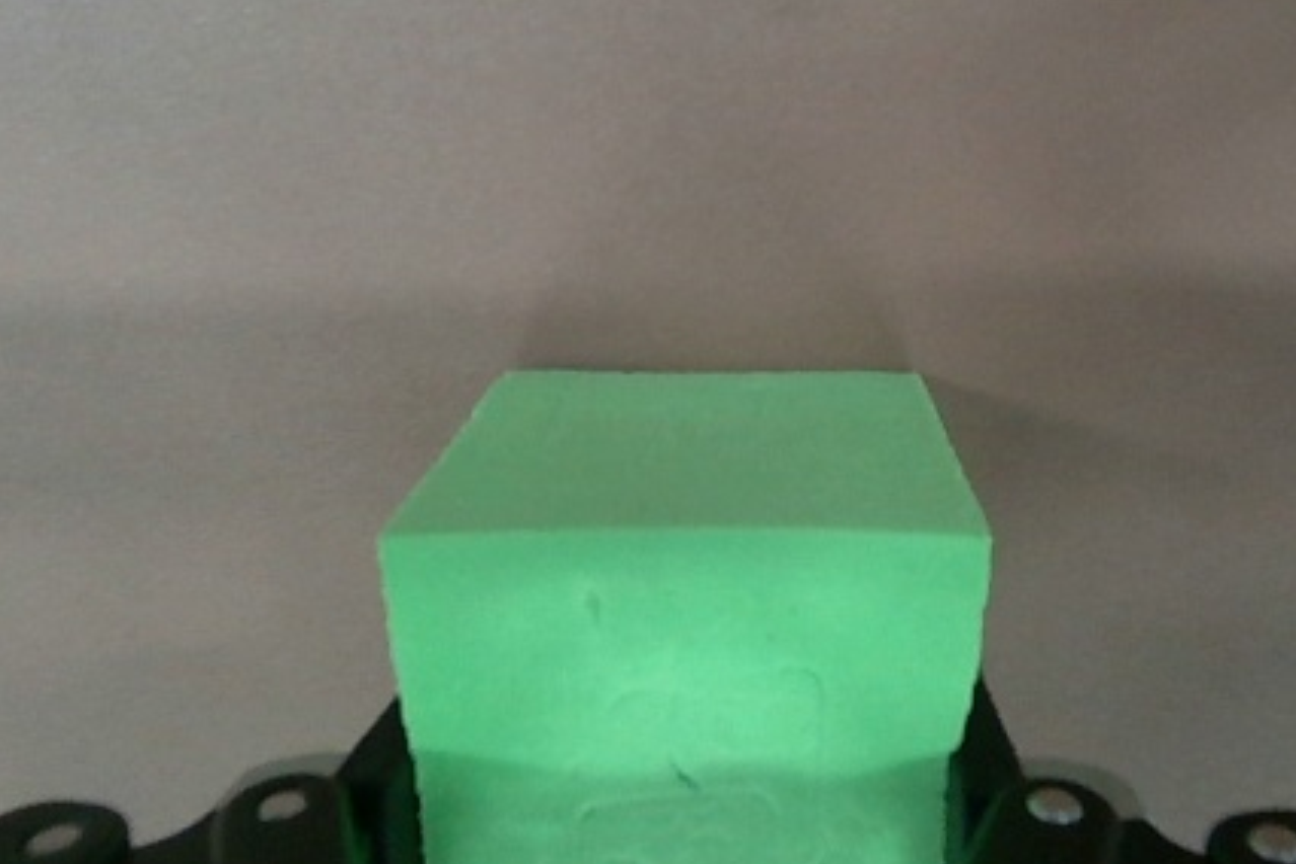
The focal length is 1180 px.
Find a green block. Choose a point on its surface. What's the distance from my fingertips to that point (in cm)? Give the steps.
Where the fingertips would meet: pixel (702, 735), depth: about 16.4 cm
Green block: pixel (689, 594), depth: about 11.6 cm
Ahead = object depth - fingertip depth = 11.6 - 16.4 = -4.8 cm
Right of the fingertips: about 0.2 cm
Down from the fingertips: about -3.2 cm
Total distance = sqrt(ahead^2 + right^2 + down^2) = sqrt((-4.8)^2 + 0.2^2 + (-3.2)^2) = 5.8 cm
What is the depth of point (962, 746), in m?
0.13
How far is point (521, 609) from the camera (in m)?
0.12
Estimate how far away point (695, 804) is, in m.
0.12
